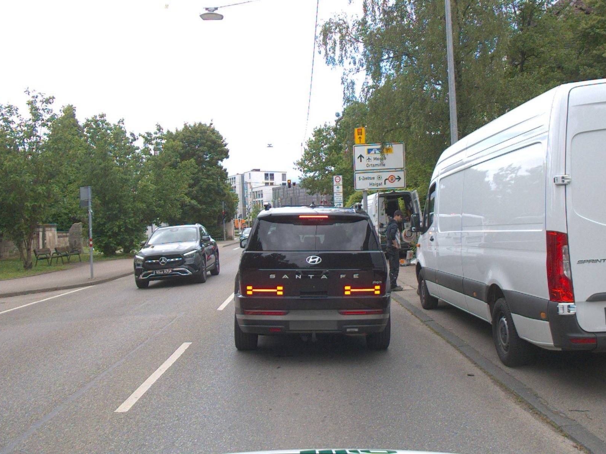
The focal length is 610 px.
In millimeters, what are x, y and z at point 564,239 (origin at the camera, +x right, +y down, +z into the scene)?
(2198, 100, 5084)

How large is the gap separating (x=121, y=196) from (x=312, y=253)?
28304mm

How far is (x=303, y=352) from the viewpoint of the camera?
6746 millimetres

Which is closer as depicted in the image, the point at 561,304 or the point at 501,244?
the point at 561,304

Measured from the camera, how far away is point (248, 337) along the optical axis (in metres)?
7.29

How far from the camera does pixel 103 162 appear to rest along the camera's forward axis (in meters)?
32.3

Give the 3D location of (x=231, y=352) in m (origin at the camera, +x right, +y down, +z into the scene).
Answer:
(-0.88, 1.48, 7.59)

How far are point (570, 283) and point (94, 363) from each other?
5.04m

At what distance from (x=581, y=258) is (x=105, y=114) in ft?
100.0

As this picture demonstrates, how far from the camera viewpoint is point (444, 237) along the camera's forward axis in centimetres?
900

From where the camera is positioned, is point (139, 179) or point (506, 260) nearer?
point (506, 260)

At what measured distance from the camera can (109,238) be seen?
33.5 metres

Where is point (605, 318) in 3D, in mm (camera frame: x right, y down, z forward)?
(2493, 720, 4986)

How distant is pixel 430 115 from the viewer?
20.8 meters

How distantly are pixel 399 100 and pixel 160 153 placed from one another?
18.2 metres

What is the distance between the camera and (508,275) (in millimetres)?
6281

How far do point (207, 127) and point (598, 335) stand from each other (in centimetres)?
5950

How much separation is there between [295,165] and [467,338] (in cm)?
5655

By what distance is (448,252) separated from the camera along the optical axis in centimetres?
880

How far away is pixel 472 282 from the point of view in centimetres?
769

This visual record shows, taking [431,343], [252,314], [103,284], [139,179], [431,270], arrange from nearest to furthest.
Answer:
1. [252,314]
2. [431,343]
3. [431,270]
4. [103,284]
5. [139,179]

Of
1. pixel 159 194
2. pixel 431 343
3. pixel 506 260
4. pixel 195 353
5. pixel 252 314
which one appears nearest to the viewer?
pixel 506 260

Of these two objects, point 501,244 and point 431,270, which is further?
point 431,270
